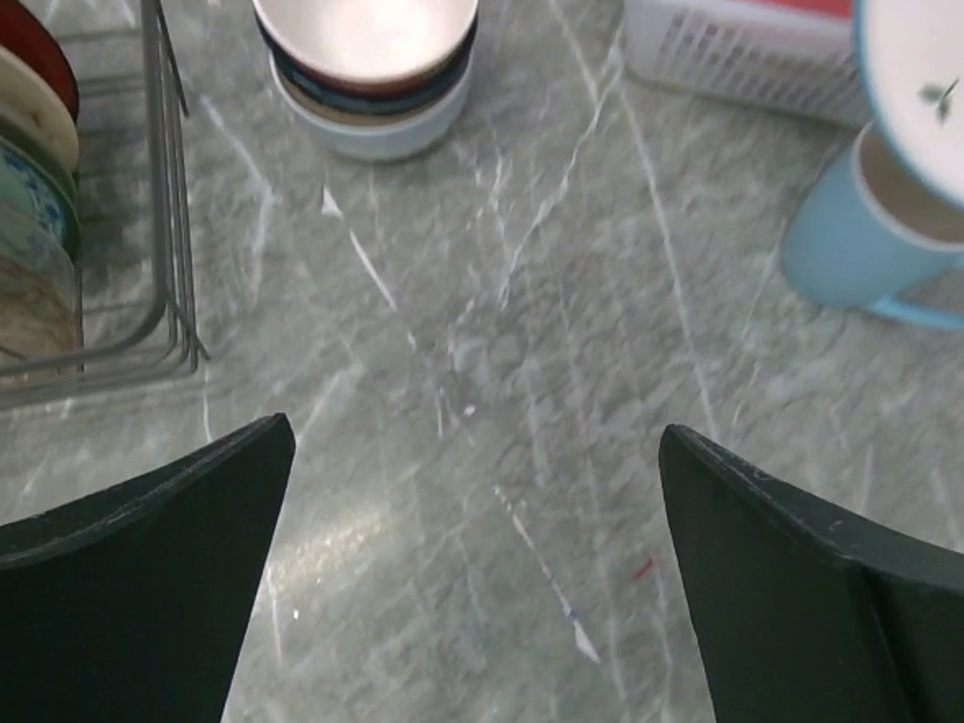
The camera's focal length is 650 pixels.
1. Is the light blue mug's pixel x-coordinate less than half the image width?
no
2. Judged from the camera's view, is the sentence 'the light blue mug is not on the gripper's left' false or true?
true
